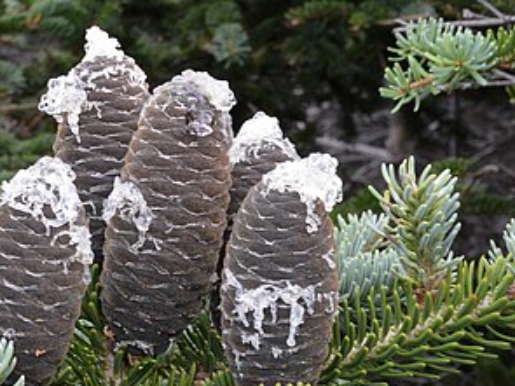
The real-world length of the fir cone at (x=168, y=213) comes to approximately 73 mm.
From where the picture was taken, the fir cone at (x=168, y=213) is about 394 mm away.
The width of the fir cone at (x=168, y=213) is 31 mm.
